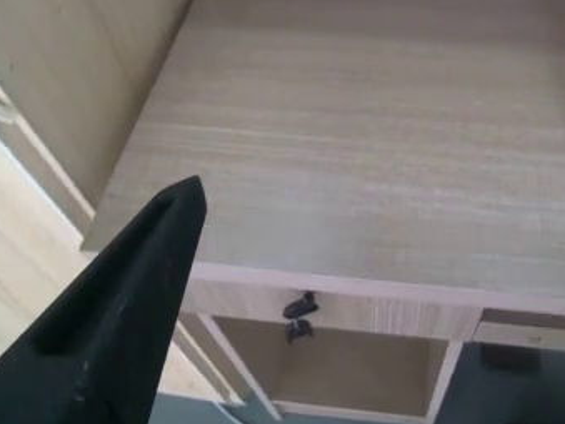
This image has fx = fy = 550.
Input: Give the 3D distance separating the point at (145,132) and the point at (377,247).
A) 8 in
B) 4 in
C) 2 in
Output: A
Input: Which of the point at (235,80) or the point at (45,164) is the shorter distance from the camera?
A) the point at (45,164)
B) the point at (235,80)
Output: A
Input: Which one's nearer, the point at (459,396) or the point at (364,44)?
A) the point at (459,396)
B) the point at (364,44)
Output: B
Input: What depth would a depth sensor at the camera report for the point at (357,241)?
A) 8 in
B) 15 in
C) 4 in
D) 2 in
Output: B
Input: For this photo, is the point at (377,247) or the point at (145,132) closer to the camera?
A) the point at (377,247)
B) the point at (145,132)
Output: A
